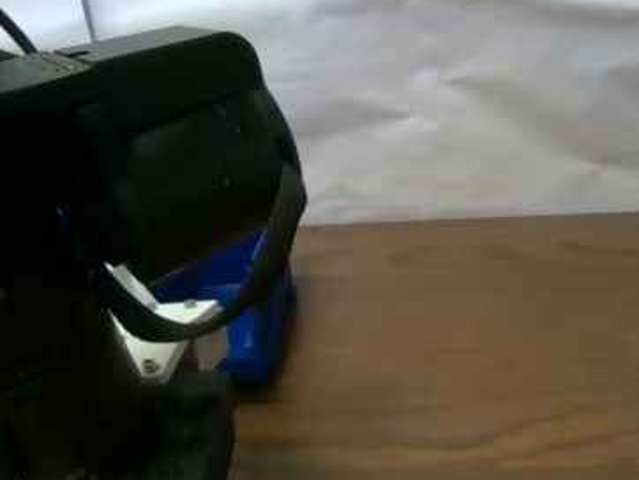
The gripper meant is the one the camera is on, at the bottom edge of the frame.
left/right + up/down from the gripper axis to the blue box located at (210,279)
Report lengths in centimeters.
left 15.1 / down 14.6
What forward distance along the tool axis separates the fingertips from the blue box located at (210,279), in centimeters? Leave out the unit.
36.9
